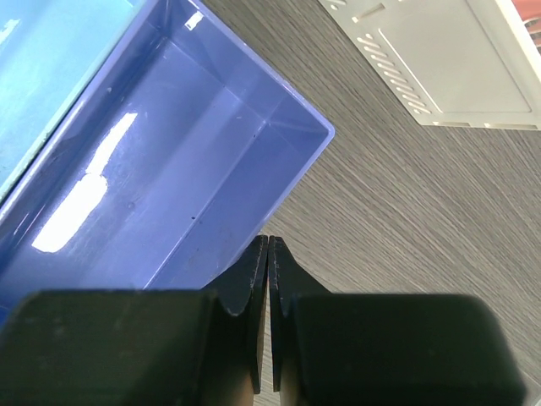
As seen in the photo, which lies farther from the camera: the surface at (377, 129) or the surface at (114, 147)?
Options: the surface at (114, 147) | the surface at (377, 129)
the surface at (377, 129)
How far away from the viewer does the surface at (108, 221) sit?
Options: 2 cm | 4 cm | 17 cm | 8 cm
17 cm
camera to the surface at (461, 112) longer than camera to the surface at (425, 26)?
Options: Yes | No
Yes
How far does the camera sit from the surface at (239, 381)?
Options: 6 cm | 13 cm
6 cm
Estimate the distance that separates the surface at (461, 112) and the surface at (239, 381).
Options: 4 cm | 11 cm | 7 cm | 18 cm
18 cm
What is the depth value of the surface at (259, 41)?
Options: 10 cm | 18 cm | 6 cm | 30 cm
18 cm
